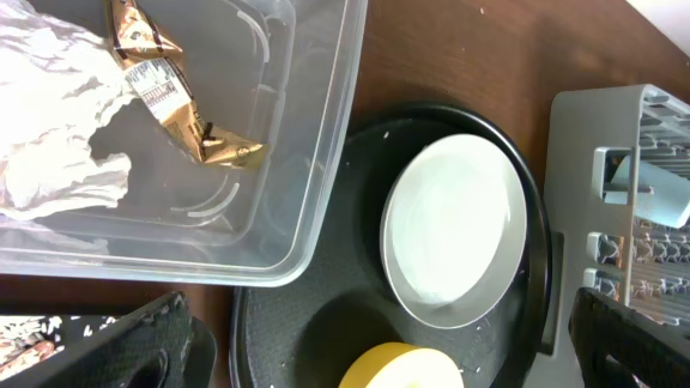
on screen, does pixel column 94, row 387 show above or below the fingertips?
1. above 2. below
2

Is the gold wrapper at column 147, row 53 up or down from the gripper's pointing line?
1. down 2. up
2

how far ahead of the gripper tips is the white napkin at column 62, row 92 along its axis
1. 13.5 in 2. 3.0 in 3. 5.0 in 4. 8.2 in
3

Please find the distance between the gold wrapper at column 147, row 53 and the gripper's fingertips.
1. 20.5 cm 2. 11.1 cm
1

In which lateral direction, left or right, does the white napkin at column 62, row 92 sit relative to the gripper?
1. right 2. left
2

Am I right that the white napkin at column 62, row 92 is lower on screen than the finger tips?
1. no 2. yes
1

